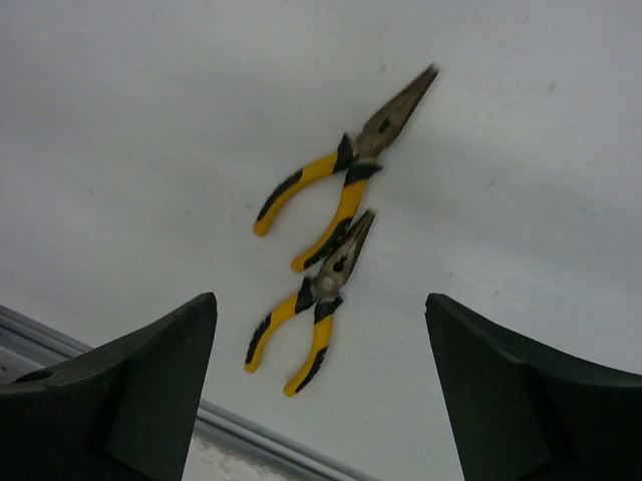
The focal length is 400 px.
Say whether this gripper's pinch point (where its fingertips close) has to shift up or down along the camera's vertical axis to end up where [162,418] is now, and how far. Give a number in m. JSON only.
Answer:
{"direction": "down", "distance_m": 0.022}

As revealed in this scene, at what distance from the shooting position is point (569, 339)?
276 mm

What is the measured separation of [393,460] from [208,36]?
0.359m

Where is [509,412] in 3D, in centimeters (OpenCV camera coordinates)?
(4.0, 3.7, 8.5)

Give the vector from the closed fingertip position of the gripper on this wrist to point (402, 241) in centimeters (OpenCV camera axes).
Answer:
(5.6, -2.5, 12.9)

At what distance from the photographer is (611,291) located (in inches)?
10.29

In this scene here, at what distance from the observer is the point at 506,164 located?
0.252 m

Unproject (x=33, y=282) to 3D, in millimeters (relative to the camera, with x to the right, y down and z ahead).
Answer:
(-263, 35, 351)

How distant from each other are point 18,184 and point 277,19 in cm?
25.4

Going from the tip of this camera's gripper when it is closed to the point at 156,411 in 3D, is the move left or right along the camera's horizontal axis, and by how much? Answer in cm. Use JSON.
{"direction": "left", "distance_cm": 4.0}

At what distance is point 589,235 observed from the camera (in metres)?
0.254

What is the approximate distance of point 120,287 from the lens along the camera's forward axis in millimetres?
334

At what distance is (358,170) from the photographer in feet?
0.851

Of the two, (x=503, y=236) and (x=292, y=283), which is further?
(x=292, y=283)

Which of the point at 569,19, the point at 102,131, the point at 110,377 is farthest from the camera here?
the point at 102,131

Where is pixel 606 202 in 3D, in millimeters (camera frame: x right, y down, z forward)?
(178, -26, 247)

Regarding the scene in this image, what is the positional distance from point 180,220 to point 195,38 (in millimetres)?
130

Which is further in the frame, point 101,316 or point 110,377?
point 101,316

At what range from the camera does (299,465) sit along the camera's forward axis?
356 mm

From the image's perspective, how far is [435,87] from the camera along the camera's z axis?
0.808ft

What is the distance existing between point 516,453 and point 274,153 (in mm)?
235

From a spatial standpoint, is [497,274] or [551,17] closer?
[551,17]

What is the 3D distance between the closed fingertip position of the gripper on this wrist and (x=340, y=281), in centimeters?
13.7

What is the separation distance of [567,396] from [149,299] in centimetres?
32.8

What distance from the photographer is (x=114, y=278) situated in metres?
0.332

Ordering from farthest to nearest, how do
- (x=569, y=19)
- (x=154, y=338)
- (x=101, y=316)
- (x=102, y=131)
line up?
1. (x=101, y=316)
2. (x=102, y=131)
3. (x=569, y=19)
4. (x=154, y=338)

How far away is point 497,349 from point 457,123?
193 mm
